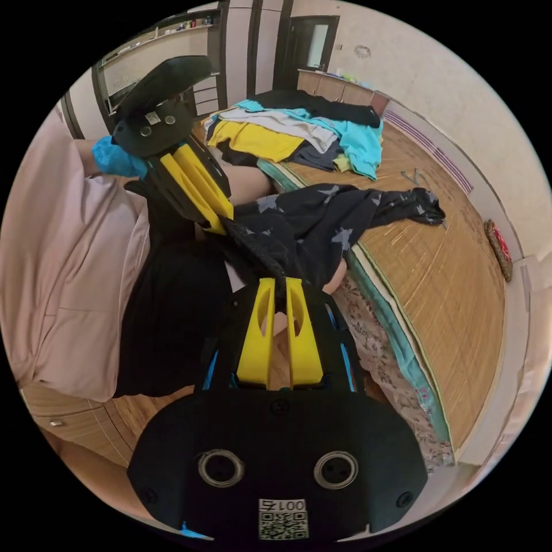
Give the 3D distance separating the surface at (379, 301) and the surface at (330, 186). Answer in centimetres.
26.9 centimeters
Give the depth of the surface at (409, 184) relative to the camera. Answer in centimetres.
47.5 centimeters
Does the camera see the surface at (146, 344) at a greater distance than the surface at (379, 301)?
Nope
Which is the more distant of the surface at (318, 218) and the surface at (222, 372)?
The surface at (318, 218)
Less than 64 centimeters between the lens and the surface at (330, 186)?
Yep
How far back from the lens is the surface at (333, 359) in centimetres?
6.4 centimeters
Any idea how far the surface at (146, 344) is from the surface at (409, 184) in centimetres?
91.0 centimeters
